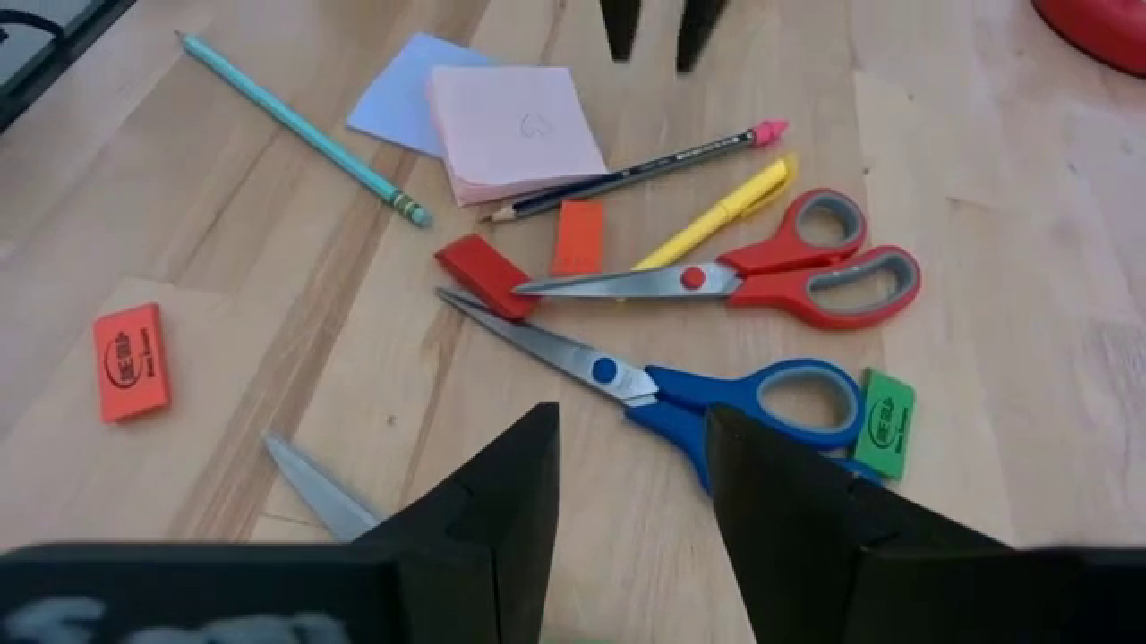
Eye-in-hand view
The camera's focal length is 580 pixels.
- How long is it, the red block eraser near x=478, y=267?
A. 236 mm B. 81 mm C. 47 mm D. 138 mm
- C
- Roughly how far is the blue-handled scissors near x=667, y=396 from the orange block eraser near x=126, y=331 in the actual scene?
A. 101 mm B. 437 mm C. 210 mm D. 911 mm
- C
- Range to the red block eraser near x=478, y=267?
A. 249 mm B. 545 mm
- A
- Which of the teal pencil near x=396, y=197 and the orange block eraser near x=126, y=331 is the camera farther from?
A. the orange block eraser B. the teal pencil
- B
